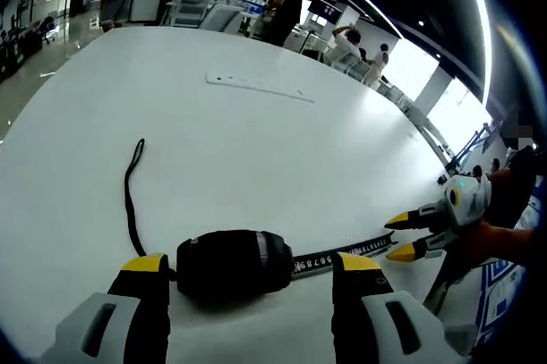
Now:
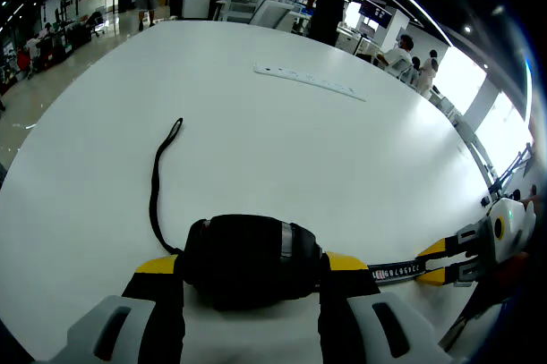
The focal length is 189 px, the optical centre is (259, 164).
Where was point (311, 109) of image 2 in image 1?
[264, 116]
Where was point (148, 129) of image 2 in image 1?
[112, 151]
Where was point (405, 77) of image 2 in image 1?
[352, 70]
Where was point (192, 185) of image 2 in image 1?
[164, 204]
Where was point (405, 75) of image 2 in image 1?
[353, 68]
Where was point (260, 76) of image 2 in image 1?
[213, 86]
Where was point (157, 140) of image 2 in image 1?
[123, 163]
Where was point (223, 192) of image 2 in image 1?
[193, 207]
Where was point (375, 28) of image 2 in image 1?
[323, 24]
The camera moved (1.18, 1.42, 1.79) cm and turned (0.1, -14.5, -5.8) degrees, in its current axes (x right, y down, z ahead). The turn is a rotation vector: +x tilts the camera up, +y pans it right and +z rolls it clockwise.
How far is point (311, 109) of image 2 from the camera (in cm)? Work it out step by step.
Same point in image 1: (264, 116)
Lens distortion: small
Without the rotation = (264, 116) rotated by (-0.1, 14.5, 5.8) degrees = (318, 118)
Shift in y = 118 - 109 = 9 px, too small to triangulate
Estimated depth ~ 32.5 cm
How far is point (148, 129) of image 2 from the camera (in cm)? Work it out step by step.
Same point in image 1: (112, 151)
Lens distortion: too large to triangulate
Estimated depth ~ 22.0 cm
